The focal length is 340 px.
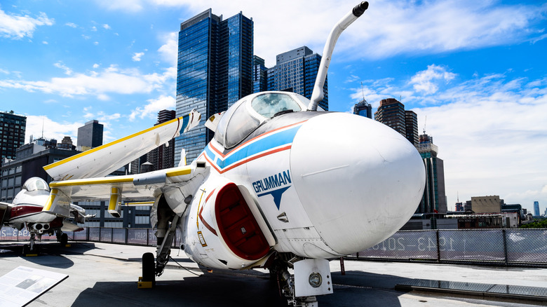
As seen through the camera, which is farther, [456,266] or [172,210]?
[456,266]

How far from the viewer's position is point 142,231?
82.8ft

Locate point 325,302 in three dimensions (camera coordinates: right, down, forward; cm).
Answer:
(109, 311, 714)

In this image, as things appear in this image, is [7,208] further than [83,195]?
Yes

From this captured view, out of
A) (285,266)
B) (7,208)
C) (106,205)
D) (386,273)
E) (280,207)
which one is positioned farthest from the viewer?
(106,205)

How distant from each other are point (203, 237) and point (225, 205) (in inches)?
35.0

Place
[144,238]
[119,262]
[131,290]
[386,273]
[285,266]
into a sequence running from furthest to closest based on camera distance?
[144,238] > [119,262] > [386,273] > [131,290] > [285,266]

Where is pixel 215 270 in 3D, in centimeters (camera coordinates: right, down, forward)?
(-209, 424, 1235)

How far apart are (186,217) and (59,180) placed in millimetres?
4572

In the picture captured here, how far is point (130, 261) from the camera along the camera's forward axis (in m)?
15.9

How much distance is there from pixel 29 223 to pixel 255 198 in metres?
18.5

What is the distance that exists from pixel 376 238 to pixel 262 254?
192 cm

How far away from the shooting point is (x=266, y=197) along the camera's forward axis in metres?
4.48

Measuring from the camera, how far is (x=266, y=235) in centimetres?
493

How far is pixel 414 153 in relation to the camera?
3639 millimetres

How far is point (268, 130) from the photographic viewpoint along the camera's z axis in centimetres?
469

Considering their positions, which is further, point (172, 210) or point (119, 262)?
point (119, 262)

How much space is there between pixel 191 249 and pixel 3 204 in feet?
59.5

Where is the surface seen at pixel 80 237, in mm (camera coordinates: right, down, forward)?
(-17437, 7591, 30969)

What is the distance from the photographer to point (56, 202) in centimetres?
917

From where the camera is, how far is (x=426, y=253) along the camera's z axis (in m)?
13.3

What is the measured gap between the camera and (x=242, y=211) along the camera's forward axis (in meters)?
5.11

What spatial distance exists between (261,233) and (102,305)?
14.8 feet
